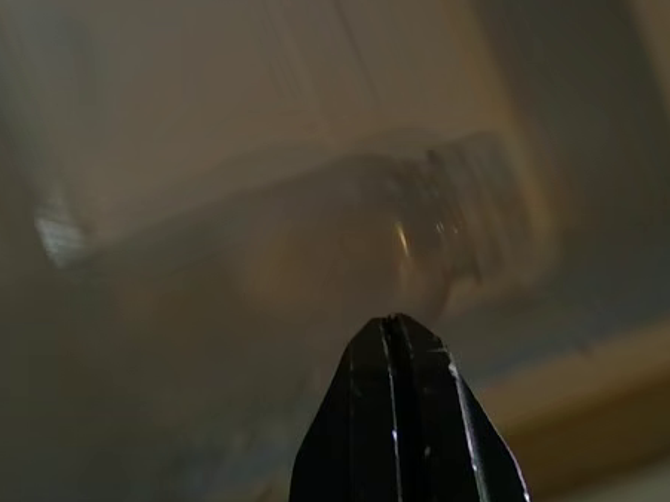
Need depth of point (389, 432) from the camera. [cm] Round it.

around 7 cm

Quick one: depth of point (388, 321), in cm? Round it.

around 10 cm

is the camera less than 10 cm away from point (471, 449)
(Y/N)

Y

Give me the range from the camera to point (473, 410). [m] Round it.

around 0.08 m

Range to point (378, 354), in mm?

around 88 mm

